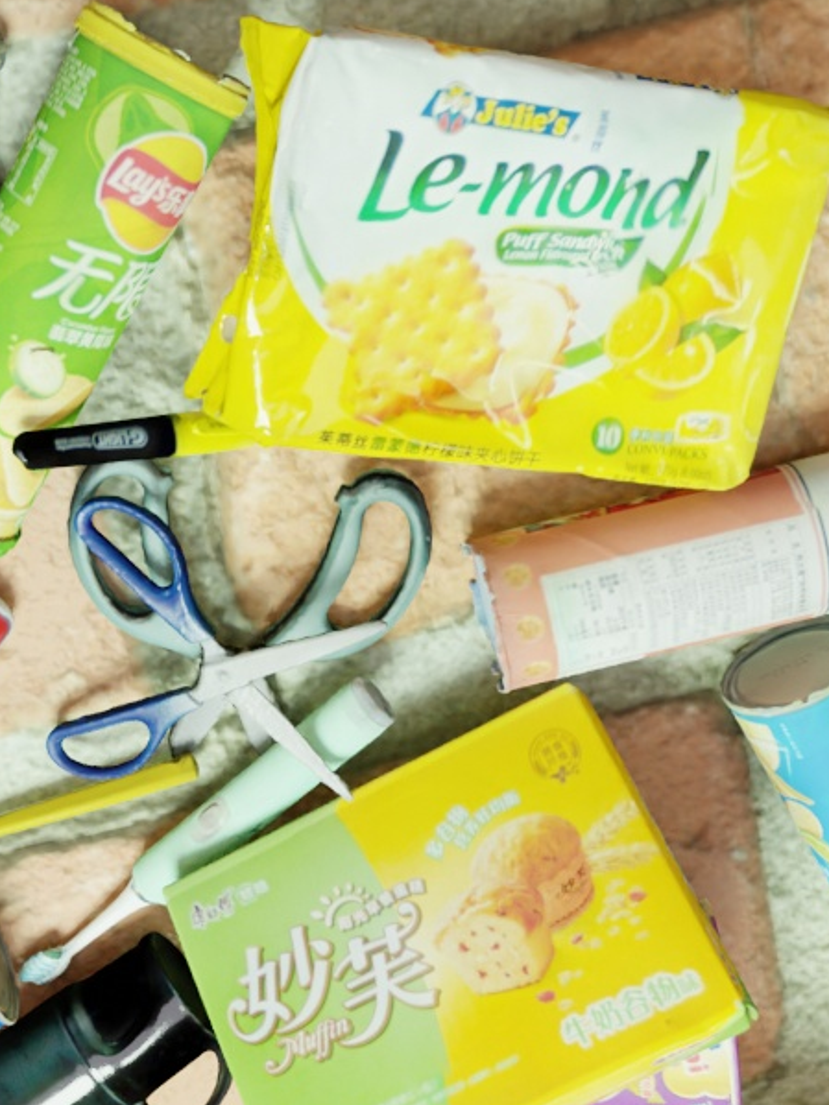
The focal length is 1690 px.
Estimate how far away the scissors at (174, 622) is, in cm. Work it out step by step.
Edges: (70, 551), (431, 551)
True size parallel to the image plane ~ 15.8 cm
Apparent size = 431 - 70 = 361 px
Distance = focal length * true size / apparent size = 1690 * 15.8 / 361 = 74.0 cm
